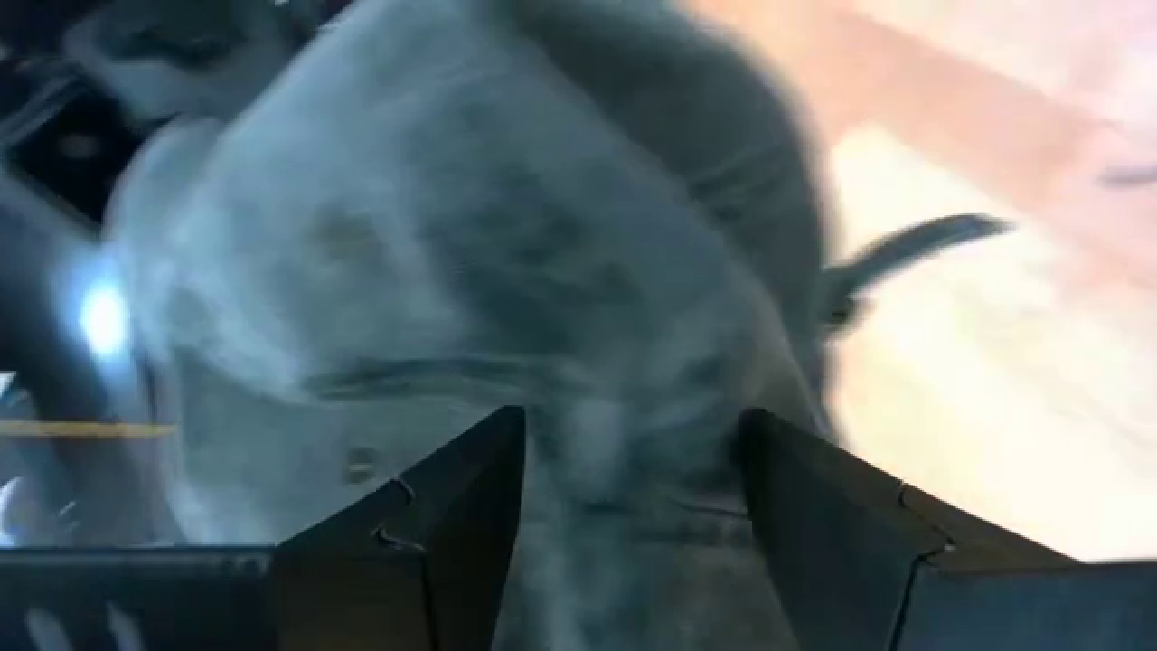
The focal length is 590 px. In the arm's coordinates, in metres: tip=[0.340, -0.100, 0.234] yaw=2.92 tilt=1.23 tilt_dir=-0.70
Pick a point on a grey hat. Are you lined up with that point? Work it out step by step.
Grey hat: at (525, 310)
Where the gripper would land if it went straight down: (637, 433)
Offset right in the picture ≈ -0.005 m
Offset up in the picture ≈ 0.022 m
Picture right, in the arm's axes = (cos(yaw), sin(yaw)) = (cos(2.92), sin(2.92)) = (-0.976, 0.220)
Picture up, in the arm's axes = (-sin(yaw), cos(yaw)) = (-0.220, -0.976)
Move = offset right · picture right + offset up · picture up = -0.005 · (-0.976, 0.220) + 0.022 · (-0.220, -0.976) = (0.000, -0.023) m
Goal = tip + move = (0.340, -0.100) + (0.000, -0.023) = (0.340, -0.123) m
Length of the move = √(0.000² + (-0.023)²) = 0.023 m
Lined up (within 0.02 m)? 0.023 ≥ 0.02, so no
